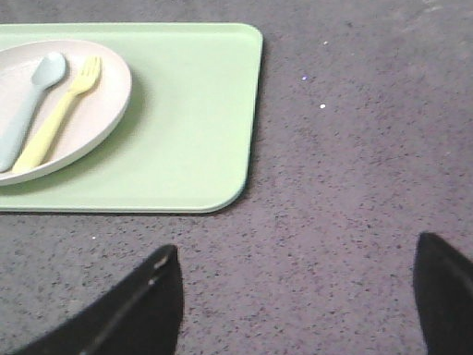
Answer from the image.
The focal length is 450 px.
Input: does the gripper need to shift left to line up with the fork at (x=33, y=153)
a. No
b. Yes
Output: b.
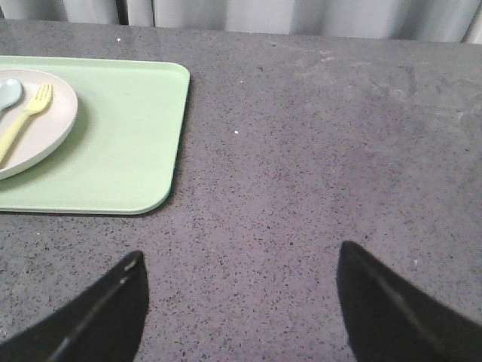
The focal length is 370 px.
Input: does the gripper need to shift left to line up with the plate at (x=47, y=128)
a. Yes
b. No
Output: a.
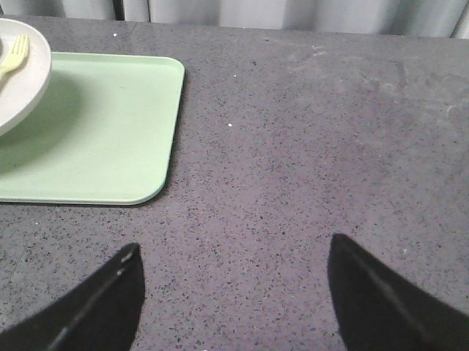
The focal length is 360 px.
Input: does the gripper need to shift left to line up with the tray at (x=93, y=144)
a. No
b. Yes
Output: b.
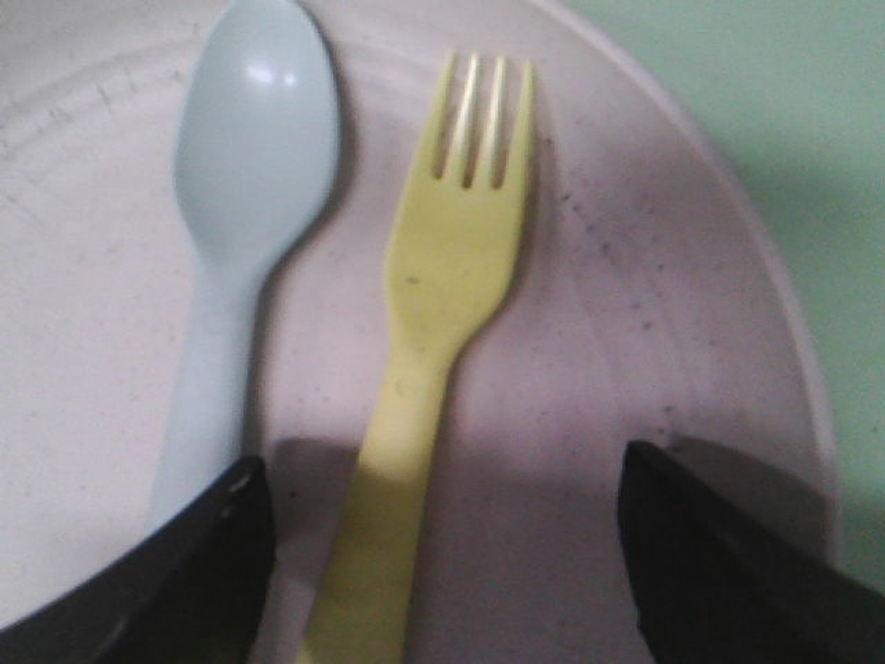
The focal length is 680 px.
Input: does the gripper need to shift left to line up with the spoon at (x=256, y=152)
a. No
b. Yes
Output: b.
